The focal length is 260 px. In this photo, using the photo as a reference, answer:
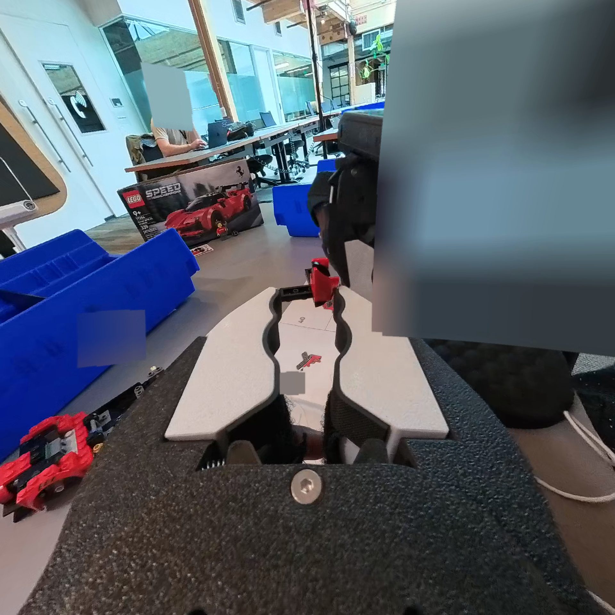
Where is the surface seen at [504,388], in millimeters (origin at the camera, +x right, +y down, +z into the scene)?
(141, 58, 185)

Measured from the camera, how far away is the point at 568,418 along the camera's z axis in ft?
0.560

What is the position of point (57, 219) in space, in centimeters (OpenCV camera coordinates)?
(-356.4, -125.5, 368.4)

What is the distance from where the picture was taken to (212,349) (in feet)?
0.290

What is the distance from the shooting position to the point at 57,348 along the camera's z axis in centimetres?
24.8

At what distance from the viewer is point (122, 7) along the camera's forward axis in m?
3.700

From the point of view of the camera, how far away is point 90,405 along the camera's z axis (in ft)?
0.858

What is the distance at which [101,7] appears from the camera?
12.266 feet

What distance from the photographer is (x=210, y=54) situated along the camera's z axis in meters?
3.632

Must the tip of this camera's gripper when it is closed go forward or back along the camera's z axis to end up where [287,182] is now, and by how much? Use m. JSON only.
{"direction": "forward", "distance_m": 4.024}

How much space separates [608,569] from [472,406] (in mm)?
151

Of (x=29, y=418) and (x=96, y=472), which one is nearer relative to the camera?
(x=96, y=472)

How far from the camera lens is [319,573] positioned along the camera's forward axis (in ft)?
0.131

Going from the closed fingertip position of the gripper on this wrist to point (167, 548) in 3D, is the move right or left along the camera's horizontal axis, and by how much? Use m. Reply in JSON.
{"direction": "left", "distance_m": 0.023}

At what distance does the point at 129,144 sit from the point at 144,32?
9.817 feet

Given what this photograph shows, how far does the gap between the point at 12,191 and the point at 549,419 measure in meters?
0.652

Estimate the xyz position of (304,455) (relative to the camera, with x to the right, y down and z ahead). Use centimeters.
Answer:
(-0.2, 10.7, 18.5)

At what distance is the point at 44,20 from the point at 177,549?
6155 mm

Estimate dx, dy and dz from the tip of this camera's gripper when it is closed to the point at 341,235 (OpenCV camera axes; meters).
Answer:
(0.028, -0.051, 0.071)

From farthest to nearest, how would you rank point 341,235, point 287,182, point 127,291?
point 287,182 > point 127,291 > point 341,235

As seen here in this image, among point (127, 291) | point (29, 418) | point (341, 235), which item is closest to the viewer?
point (341, 235)

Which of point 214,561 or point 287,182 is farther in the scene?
point 287,182

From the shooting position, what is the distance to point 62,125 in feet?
11.950

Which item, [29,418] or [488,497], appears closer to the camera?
[488,497]

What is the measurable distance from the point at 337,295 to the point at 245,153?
3.284 meters

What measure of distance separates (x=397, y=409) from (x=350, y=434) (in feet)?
0.054

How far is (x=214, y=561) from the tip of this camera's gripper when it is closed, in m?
0.115
